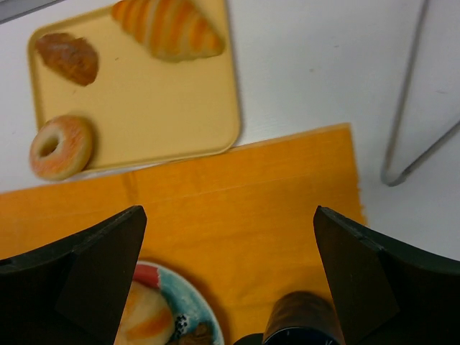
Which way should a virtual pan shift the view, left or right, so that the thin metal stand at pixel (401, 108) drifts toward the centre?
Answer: right
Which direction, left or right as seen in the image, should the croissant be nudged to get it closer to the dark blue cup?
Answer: right
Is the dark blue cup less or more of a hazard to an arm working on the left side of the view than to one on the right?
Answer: less
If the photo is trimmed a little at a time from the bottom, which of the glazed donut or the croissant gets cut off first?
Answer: the glazed donut
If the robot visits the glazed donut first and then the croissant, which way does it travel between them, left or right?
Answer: right
